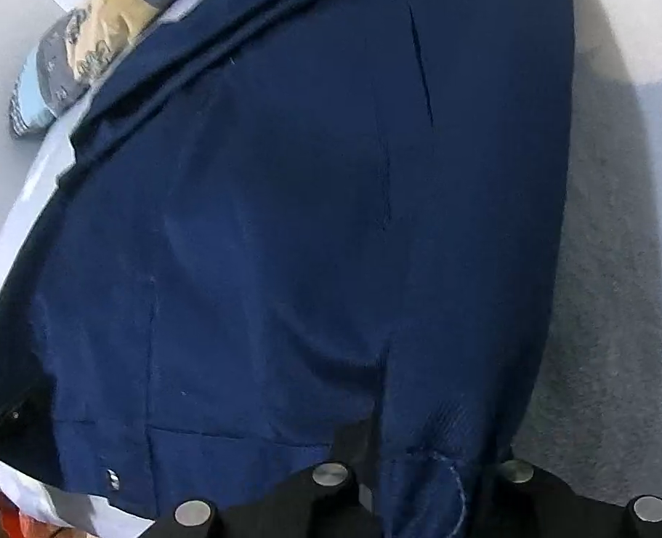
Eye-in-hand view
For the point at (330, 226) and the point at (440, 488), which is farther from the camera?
the point at (330, 226)

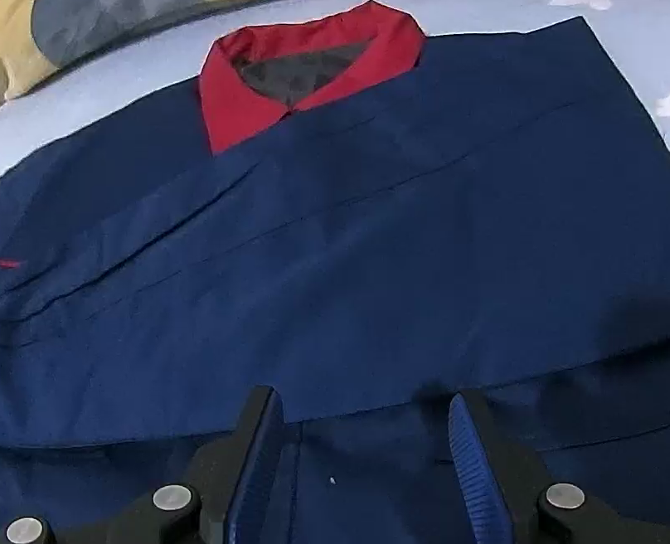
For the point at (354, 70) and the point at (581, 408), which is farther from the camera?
the point at (354, 70)

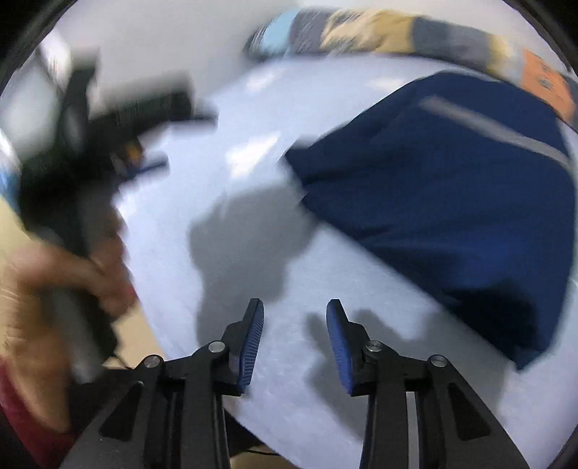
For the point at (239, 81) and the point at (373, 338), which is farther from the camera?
the point at (239, 81)

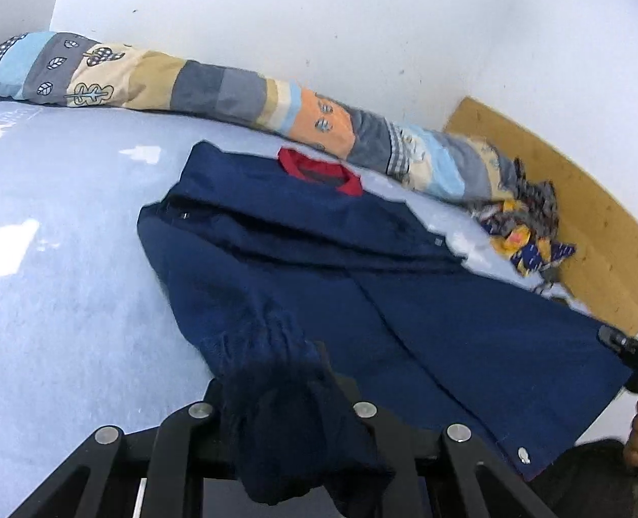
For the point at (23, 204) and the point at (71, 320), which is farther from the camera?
the point at (23, 204)

